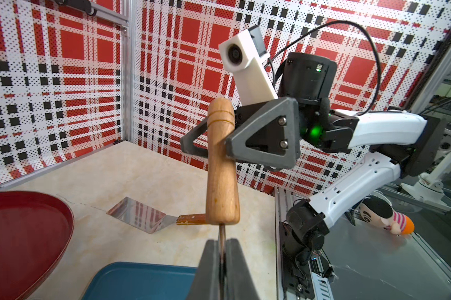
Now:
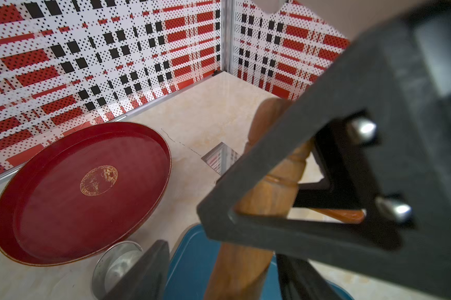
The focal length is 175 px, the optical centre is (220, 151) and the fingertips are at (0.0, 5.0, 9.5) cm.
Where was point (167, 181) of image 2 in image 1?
[69, 240]
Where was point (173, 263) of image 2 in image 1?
out of view
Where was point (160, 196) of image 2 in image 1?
[60, 255]
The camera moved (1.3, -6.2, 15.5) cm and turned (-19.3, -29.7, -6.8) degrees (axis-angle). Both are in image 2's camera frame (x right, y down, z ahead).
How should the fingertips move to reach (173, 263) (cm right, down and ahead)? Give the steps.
Match in image 1: out of view, so can't triangulate
Estimated depth ≈ 26.9 cm
Right of the camera ≈ -7.2 cm
Down from the camera ≈ 16.2 cm
From the fingertips = (right, down, depth) - fingertips = (-7.2, 16.2, 26.9) - (0.0, 5.0, 9.5) = (-7.2, 11.2, 17.4) cm
If I closed now, would that point be between the fingertips? no
